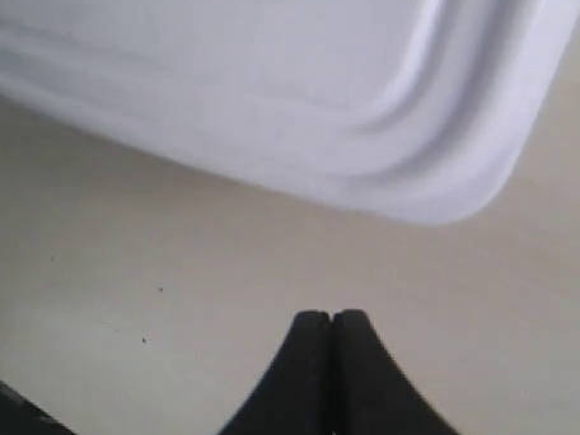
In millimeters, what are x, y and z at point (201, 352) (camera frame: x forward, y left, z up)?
(237, 32, -50)

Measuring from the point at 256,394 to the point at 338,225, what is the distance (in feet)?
0.322

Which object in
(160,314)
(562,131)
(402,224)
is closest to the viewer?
(562,131)

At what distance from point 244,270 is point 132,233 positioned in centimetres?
5.2

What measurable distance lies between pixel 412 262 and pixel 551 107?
0.057 metres

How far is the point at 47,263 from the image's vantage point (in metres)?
0.276

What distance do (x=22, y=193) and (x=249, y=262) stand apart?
0.119 metres

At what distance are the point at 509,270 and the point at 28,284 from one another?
0.218 metres

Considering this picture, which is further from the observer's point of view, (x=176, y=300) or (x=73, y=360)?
(x=73, y=360)

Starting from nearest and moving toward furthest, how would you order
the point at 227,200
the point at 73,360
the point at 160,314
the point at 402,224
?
the point at 402,224
the point at 227,200
the point at 160,314
the point at 73,360

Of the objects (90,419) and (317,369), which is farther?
(90,419)

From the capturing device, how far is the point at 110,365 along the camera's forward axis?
27.4 centimetres

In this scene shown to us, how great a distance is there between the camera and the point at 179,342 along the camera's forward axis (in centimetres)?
24.2

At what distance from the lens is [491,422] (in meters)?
0.175

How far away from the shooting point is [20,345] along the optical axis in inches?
12.32

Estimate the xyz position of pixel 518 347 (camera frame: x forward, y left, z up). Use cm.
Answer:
(16.3, -5.9, -3.4)

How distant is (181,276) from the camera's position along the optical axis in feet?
0.751

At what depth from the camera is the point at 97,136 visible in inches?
9.04

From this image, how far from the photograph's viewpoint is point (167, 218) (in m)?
0.223

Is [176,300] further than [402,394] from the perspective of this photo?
Yes

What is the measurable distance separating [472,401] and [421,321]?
2.6 cm

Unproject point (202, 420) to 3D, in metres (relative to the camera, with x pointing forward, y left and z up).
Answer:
(0.249, 0.033, -0.078)

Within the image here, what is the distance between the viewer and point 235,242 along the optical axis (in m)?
0.208
